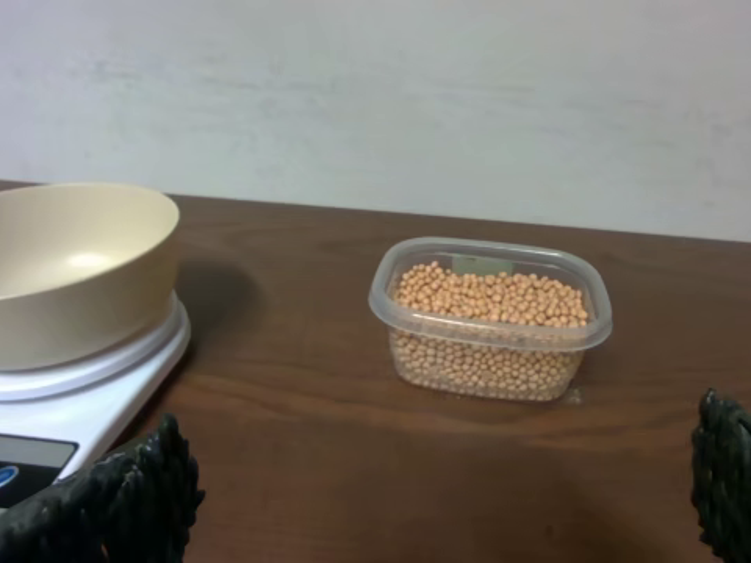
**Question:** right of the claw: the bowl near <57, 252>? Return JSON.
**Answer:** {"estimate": false}

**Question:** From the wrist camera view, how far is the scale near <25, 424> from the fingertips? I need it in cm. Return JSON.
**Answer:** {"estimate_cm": 29.7}

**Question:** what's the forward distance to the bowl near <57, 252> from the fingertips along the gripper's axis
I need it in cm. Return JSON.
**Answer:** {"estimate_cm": 28.1}

